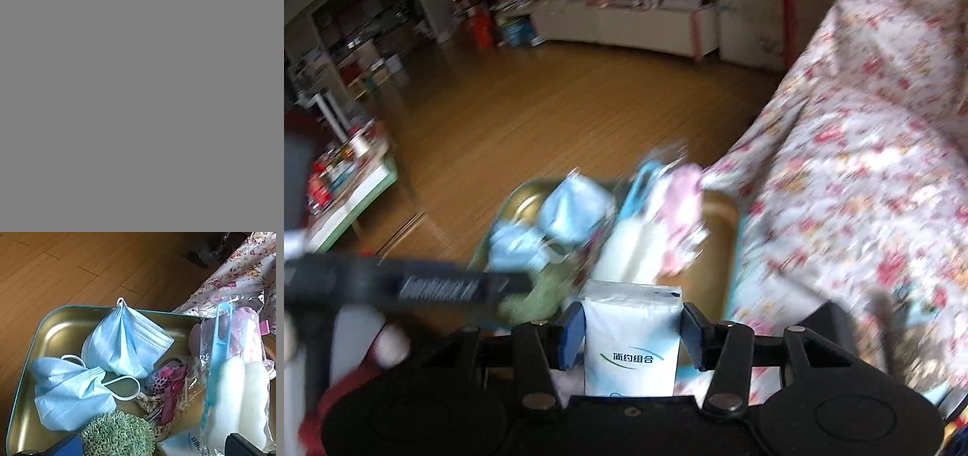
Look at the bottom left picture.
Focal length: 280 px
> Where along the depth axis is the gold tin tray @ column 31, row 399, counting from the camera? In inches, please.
10.9 inches
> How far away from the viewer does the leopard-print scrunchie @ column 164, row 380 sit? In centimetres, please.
28.0 centimetres
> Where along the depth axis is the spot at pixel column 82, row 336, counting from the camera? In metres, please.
0.334 metres
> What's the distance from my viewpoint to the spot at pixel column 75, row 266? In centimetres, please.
101.9 centimetres
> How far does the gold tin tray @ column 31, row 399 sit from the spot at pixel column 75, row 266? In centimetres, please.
83.5 centimetres
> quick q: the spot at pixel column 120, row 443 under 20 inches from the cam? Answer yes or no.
yes
